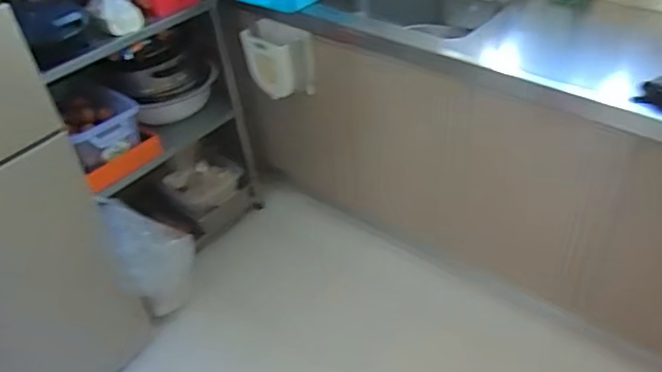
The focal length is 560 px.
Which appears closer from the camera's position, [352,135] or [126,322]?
[126,322]

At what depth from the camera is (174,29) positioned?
1679mm

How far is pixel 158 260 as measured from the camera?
1.707 meters

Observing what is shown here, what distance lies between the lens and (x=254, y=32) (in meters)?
1.616

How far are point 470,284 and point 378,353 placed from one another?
0.387 metres

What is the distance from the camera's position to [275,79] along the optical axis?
63.87 inches

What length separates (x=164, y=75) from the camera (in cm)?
173.7

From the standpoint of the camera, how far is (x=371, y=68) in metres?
1.855

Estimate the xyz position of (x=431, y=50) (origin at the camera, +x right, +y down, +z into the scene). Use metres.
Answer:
(0.311, -0.418, 1.694)

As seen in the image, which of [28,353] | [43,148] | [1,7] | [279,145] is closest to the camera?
[1,7]

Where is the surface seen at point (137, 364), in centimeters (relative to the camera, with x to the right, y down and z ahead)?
(-52.4, 48.8, 164.1)

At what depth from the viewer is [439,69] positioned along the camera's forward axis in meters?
1.868

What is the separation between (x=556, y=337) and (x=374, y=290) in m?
0.626

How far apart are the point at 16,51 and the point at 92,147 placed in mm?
385

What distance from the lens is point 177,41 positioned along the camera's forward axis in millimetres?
1697

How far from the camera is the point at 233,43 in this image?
5.727ft

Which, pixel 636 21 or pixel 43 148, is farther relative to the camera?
pixel 636 21

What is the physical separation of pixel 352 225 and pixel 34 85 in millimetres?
1036

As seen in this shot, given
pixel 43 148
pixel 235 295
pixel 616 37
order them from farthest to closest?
pixel 235 295 → pixel 616 37 → pixel 43 148

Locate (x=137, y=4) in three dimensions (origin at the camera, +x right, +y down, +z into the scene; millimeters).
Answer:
(-504, -478, 1531)

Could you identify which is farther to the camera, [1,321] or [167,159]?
[167,159]

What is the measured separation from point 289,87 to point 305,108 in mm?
323

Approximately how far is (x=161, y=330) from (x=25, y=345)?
40.9 cm
